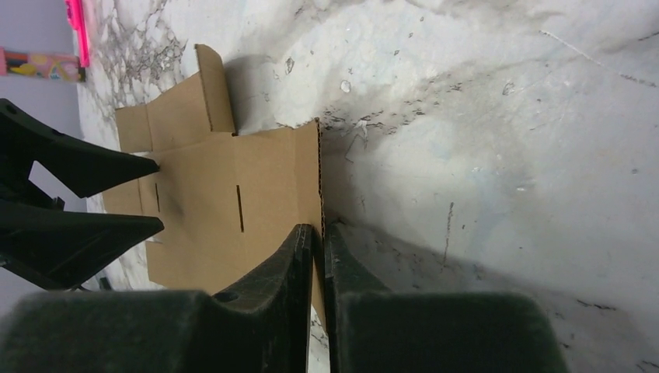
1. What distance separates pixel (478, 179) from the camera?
108 millimetres
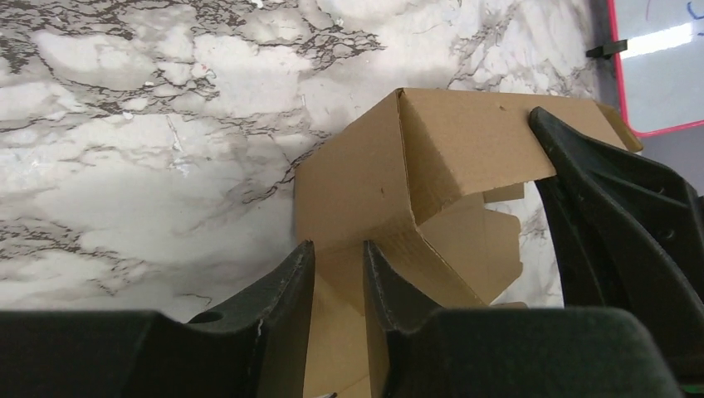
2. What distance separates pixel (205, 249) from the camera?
177 millimetres
